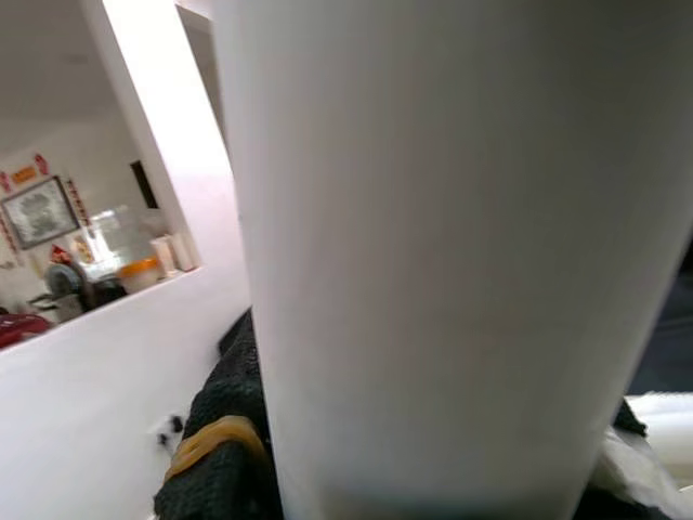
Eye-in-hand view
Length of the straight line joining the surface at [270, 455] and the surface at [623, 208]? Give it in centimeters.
5.4 cm
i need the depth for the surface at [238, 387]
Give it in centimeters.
6.6 cm
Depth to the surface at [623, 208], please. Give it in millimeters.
44 mm
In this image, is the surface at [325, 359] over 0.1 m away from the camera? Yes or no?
no
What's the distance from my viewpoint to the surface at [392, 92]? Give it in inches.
1.6 in
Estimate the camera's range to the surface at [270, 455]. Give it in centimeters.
6.1 cm
